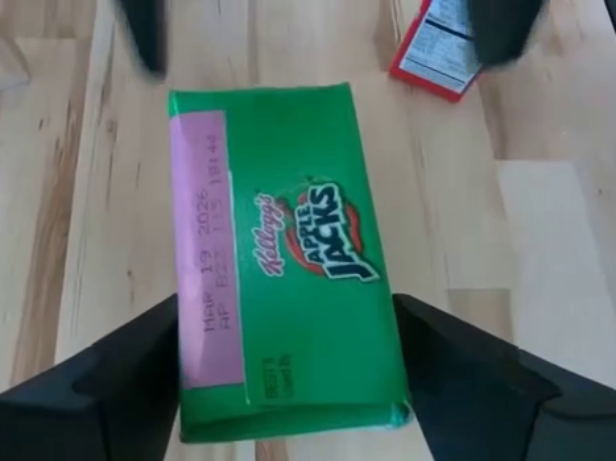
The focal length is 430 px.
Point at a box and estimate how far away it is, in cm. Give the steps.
Pixel: (286, 264)
Edge pixels: (284, 88), (297, 433)
Span in pixels = sqrt((297 - 284)**2 + (433 - 88)**2) = 345 px
Actual span ~ 6.9 cm
Depth = focal length * actual span / span in pixels = 430 * 6.9 / 345 = 8.6 cm
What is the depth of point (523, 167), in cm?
22.6
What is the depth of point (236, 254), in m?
0.082
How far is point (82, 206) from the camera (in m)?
0.209
